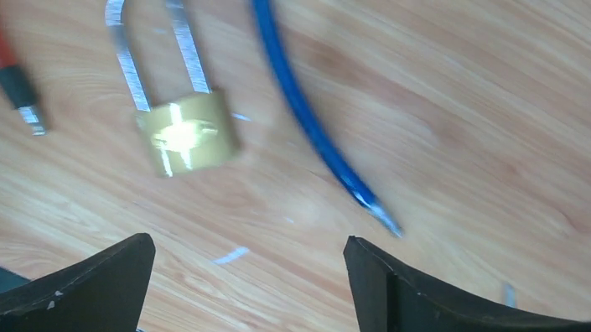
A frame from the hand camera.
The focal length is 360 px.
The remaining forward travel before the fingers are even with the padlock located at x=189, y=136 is 9.2 cm.
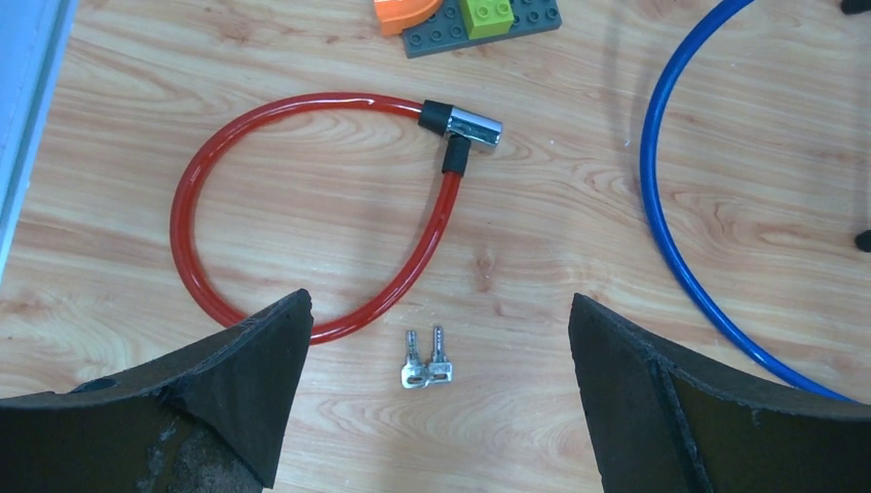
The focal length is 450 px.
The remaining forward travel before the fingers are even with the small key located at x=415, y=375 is 5.1 cm.
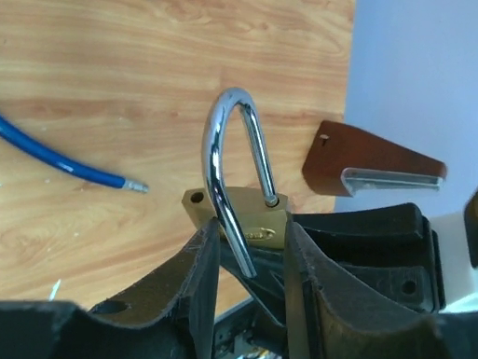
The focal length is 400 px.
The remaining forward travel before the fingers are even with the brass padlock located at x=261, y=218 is 3.4 cm.
